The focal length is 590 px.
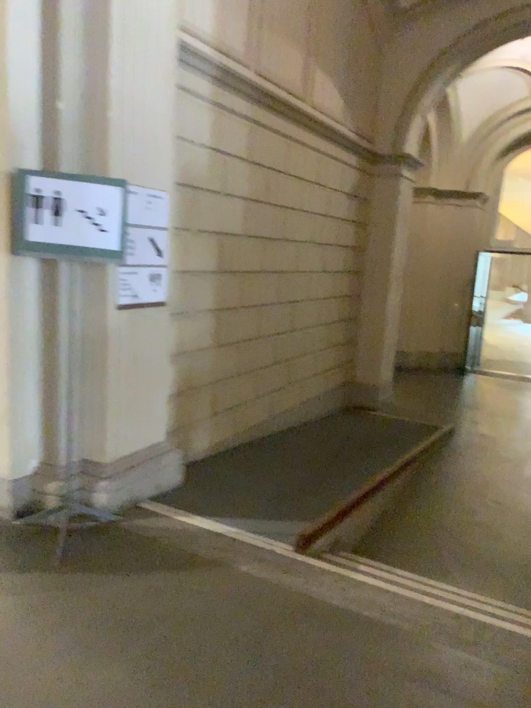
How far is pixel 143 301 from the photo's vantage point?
3.43 m

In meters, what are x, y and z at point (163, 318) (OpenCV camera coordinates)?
(-0.65, -0.21, 3.66)

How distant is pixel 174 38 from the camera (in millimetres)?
3465

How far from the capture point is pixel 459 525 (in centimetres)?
433

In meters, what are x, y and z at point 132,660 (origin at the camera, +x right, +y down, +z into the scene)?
(-0.49, 1.14, 2.16)

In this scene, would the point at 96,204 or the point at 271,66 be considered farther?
the point at 271,66

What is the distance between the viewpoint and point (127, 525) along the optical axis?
3.16 meters

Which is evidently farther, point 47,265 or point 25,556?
point 47,265

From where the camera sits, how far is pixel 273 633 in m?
2.36

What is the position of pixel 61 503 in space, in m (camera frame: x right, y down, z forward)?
(-1.11, 0.82, 3.16)

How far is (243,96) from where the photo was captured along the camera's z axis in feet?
14.5

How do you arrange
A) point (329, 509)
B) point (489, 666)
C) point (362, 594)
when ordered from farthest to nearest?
point (329, 509) > point (362, 594) > point (489, 666)

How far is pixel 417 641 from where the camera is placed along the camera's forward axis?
2359 millimetres

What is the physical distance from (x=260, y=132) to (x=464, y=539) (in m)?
3.43

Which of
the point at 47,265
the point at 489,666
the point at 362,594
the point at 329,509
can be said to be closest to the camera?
the point at 489,666

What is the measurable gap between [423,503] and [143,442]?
7.63 ft

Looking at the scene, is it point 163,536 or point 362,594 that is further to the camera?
point 163,536

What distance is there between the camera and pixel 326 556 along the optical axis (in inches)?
120

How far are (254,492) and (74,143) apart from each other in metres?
2.33

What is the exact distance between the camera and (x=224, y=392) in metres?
4.67

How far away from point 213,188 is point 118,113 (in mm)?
1202

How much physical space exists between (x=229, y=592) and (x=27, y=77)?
2.63m

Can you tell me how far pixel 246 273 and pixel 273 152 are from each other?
107 cm
